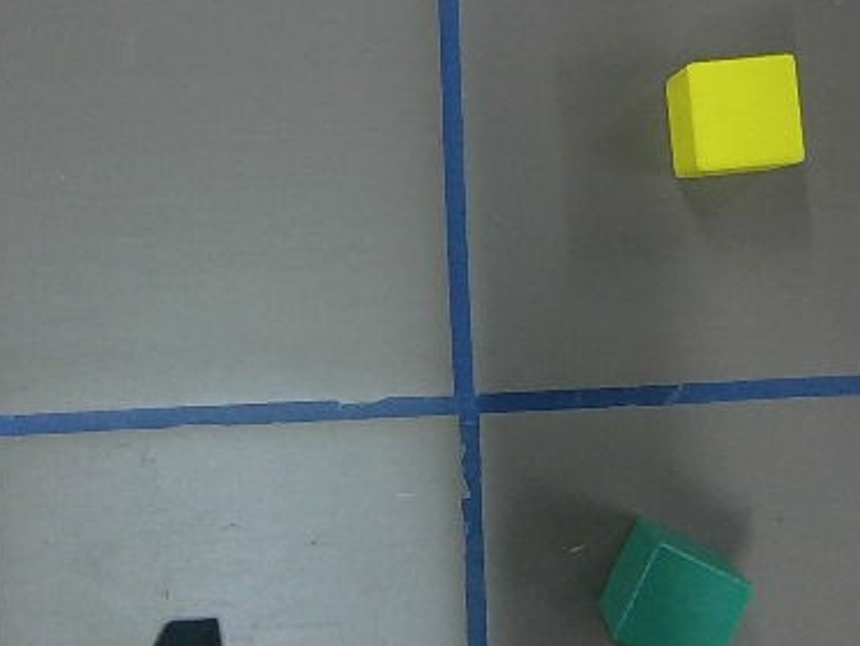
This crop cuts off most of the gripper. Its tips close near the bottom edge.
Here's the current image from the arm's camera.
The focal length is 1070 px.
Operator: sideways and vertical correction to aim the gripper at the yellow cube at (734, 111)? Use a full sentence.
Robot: The planar move that aligns the end effector with the yellow cube at (734, 111) is 109 mm to the right and 84 mm up.
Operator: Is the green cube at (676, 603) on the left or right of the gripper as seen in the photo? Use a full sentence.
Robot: Compared with the jaws, the green cube at (676, 603) is off to the right.
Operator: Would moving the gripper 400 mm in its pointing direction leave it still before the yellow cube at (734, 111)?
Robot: no
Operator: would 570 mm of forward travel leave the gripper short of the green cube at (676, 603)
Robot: no
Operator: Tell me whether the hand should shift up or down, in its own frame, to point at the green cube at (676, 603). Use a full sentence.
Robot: For pointing at the green cube at (676, 603), the required vertical shift in the gripper frame is down.
